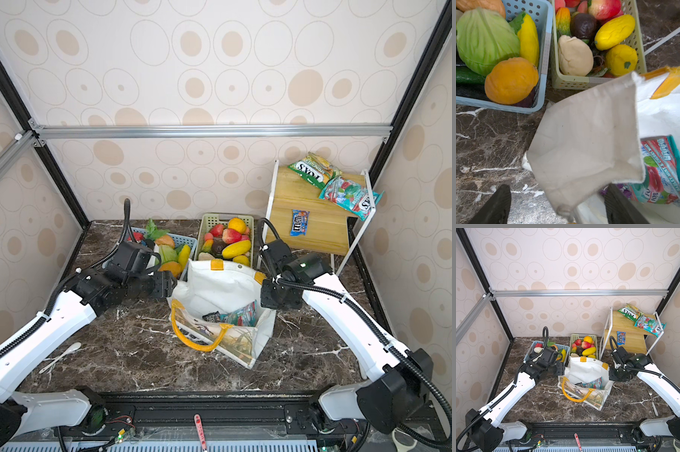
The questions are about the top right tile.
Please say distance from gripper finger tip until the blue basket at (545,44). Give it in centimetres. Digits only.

23.7

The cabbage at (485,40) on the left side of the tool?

Yes.

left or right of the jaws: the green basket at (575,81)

right

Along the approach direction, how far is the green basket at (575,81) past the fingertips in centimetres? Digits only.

19.8

